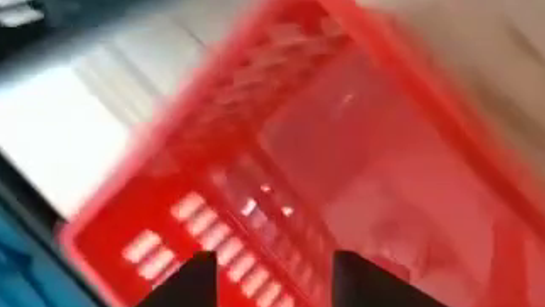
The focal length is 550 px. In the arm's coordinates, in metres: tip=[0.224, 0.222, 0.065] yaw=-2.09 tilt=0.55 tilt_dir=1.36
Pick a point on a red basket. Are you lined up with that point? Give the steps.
Red basket: at (319, 150)
Going straight down, the gripper lands at: (387, 149)
Offset right in the picture ≈ -0.019 m
Offset up in the picture ≈ -0.004 m
Picture right, in the arm's axes = (cos(yaw), sin(yaw)) = (cos(-2.09), sin(-2.09)) = (-0.496, -0.868)
Picture up, in the arm's axes = (-sin(yaw), cos(yaw)) = (0.868, -0.496)
Move = offset right * picture right + offset up * picture up = -0.019 * (-0.496, -0.868) + (-0.004) * (0.868, -0.496) = (0.006, 0.018) m
Target = tip + move = (0.224, 0.222) + (0.006, 0.018) = (0.230, 0.240) m
Distance to move = sqrt(0.006^2 + 0.018^2) = 0.019 m
Lined up (within 0.02 m)? 0.019 < 0.02, so yes
